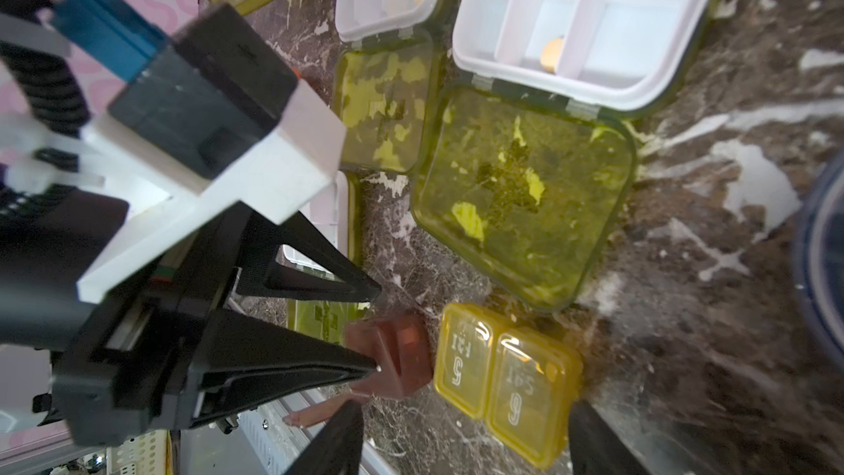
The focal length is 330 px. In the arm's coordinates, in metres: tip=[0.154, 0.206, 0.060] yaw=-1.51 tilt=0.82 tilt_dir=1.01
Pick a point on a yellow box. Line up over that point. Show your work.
Yellow box: pixel (504, 384)
Where the gripper would land: (520, 379)
Offset right in the picture: about -0.006 m
Offset up in the picture: about -0.004 m
Picture right, in the arm's axes = (cos(yaw), sin(yaw)) = (cos(-1.51), sin(-1.51)) = (0.061, -0.998)
Picture up, in the arm's axes = (-sin(yaw), cos(yaw)) = (0.998, 0.061)
Move = offset right * picture right + offset up * picture up = -0.006 * (0.061, -0.998) + (-0.004) * (0.998, 0.061) = (-0.004, 0.006) m
New position = tip + move = (0.154, 0.206) + (-0.004, 0.006) = (0.150, 0.212) m
Length of the move = sqrt((-0.004)^2 + 0.006^2) = 0.007 m
Lined up before the move (within 0.02 m)? 0.007 < 0.02, so yes
